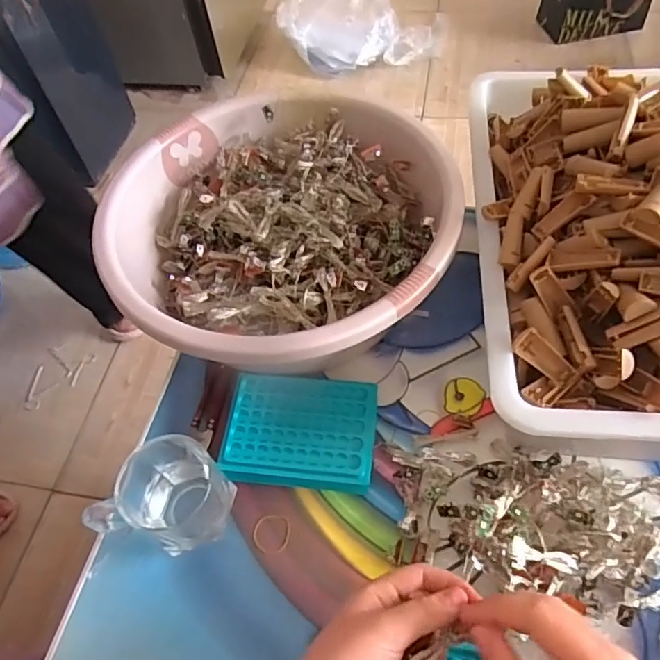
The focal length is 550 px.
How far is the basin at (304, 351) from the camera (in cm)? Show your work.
Endpoints: (93, 228), (462, 228)
Real size ≈ 37.2 cm
Apparent size = 462 - 93 = 369 px
Distance = focal length * real size / apparent size = 550 * 37.2 / 369 = 55.4 cm
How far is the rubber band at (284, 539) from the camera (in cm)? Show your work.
Endpoints: (271, 514), (271, 555)
Real size ≈ 3.5 cm
Apparent size = 555 - 514 = 41 px
Distance = focal length * real size / apparent size = 550 * 3.5 / 41 = 47.0 cm
